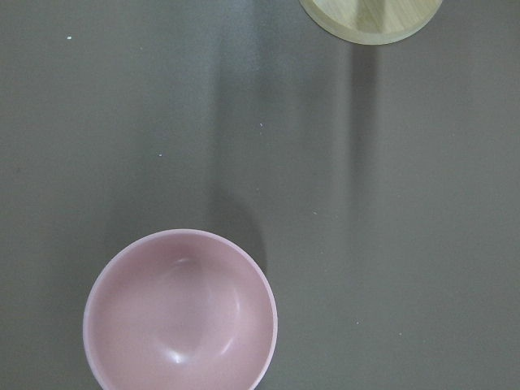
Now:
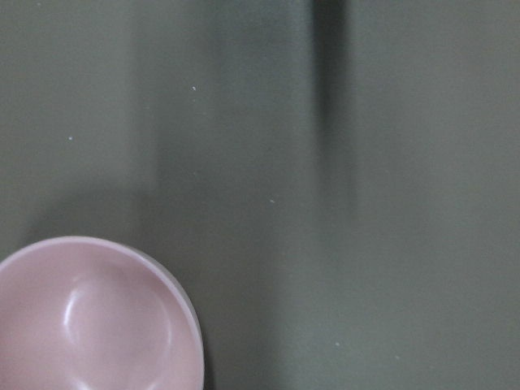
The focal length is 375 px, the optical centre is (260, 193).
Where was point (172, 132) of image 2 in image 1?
[242, 156]
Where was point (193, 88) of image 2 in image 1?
[261, 124]
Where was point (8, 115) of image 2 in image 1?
[108, 132]
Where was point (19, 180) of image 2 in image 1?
[114, 185]
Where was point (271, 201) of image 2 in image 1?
[315, 213]
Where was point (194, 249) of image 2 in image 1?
[254, 247]
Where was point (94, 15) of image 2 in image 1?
[185, 61]
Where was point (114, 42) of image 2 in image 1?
[201, 83]
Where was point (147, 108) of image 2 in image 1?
[223, 136]
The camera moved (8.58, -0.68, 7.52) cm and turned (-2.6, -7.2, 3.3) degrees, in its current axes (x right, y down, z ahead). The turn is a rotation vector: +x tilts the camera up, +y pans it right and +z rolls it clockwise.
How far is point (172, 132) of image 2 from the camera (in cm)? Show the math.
In image 1: (242, 156)
Lens distortion: small
With the camera's turn undone = (242, 156) rotated by (2.6, 7.2, -3.3) degrees = (287, 138)
Disparity in x = 287 − 172 = 115 px
Pixels from centre = 287 − 260 = 27 px
Depth = (focal length × move right − pixels from centre × move ahead) / disparity = (375 × 8.58 − 27 × 7.52) / 115 = (3217.5 − 203.04) / 115 = 3014.46 / 115 = 26.2 cm
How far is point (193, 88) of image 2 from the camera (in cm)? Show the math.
In image 1: (261, 124)
Lens distortion: small
With the camera's turn undone = (261, 124) rotated by (2.6, 7.2, -3.3) degrees = (304, 104)
Disparity in x = 304 − 193 = 111 px
Pixels from centre = 304 − 260 = 44 px
Depth = (focal length × move right − pixels from centre × move ahead) / disparity = (375 × 8.58 − 44 × 7.52) / 111 = (3217.5 − 330.88) / 111 = 2886.62 / 111 = 26.0 cm
